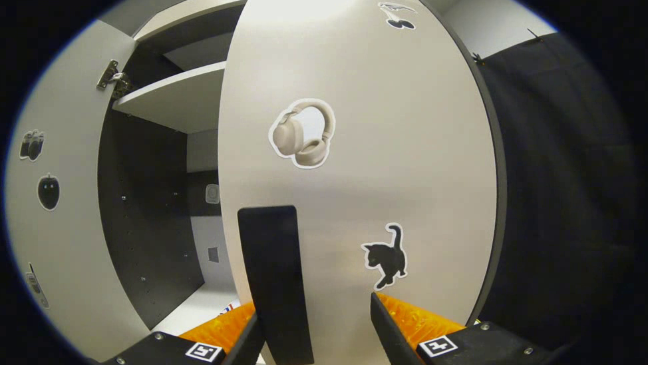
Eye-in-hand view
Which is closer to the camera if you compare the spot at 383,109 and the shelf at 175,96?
The spot at 383,109.
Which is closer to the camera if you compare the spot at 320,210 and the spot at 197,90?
The spot at 320,210.
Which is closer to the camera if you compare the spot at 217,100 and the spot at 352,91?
The spot at 352,91.
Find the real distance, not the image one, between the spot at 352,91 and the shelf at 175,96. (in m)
0.303 metres.
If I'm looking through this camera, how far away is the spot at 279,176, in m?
0.137 metres.
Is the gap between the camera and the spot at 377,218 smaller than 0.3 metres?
Yes.
